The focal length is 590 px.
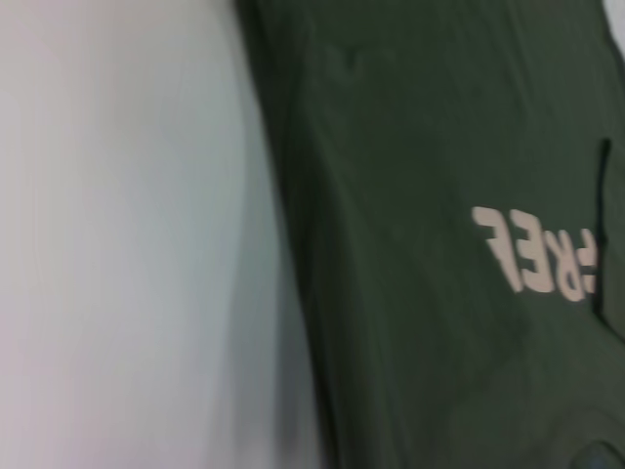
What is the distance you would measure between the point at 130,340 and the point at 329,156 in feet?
0.399

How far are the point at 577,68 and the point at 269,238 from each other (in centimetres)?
39.3

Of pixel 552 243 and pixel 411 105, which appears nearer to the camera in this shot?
pixel 411 105

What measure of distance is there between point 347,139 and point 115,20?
11.6 cm

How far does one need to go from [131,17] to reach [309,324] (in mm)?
144

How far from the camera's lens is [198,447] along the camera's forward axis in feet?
0.676

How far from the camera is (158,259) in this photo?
0.709 feet

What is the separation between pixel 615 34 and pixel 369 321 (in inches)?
21.35

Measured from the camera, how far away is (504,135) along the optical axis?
0.403 m

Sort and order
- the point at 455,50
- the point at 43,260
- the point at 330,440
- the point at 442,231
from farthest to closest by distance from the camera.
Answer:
the point at 455,50
the point at 442,231
the point at 330,440
the point at 43,260

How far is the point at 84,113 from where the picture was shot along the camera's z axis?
21.4 cm

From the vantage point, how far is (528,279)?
0.370 meters

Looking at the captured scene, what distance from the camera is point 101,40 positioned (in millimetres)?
227

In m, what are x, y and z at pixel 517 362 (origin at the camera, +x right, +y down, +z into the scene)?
(0.118, 0.070, 0.336)

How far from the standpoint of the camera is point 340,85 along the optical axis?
30.0cm

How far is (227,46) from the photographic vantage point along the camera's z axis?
0.268 m

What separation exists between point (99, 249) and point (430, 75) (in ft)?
0.788

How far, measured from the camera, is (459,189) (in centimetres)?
35.0

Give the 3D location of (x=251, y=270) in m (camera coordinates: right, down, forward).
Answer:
(-0.022, 0.013, 0.241)

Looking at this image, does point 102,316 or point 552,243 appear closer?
point 102,316

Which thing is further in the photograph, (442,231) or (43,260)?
(442,231)

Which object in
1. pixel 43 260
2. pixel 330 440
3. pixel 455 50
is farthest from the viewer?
pixel 455 50

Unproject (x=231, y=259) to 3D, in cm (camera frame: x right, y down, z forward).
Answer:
(-2.9, 0.8, 23.7)
